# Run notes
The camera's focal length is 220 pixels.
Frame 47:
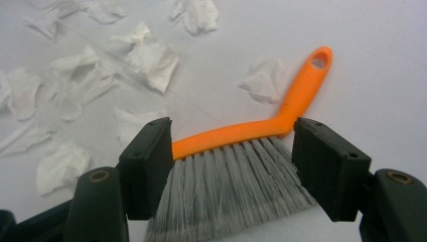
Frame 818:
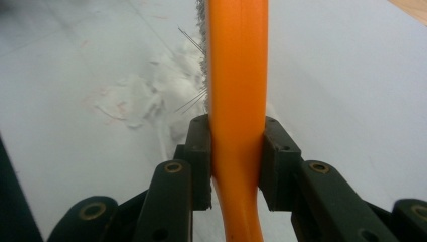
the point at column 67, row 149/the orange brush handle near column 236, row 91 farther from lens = point at column 67, row 149
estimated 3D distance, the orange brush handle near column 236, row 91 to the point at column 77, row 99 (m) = 0.22
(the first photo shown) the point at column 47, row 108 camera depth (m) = 0.21
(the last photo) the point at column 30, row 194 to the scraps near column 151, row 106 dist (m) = 0.14
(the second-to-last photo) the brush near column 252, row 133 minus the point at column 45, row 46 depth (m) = -0.07
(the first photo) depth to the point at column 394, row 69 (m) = 0.23
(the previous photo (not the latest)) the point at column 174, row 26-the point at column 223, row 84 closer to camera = point at column 223, row 84
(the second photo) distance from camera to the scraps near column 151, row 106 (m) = 0.23
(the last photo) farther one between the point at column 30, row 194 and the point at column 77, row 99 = point at column 77, row 99
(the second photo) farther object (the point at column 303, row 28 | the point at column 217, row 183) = point at column 303, row 28
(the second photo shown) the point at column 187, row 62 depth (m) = 0.26
